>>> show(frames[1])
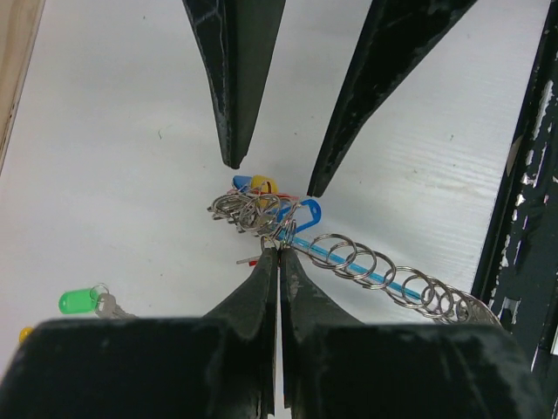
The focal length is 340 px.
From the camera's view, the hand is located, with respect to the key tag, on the right.
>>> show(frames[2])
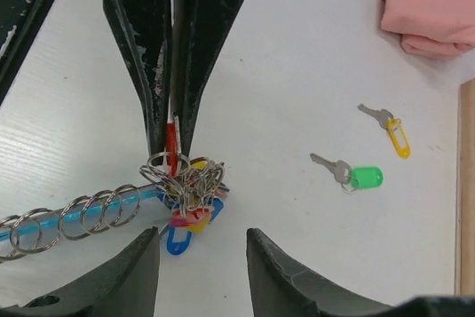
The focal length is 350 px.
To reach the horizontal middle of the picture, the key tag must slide left.
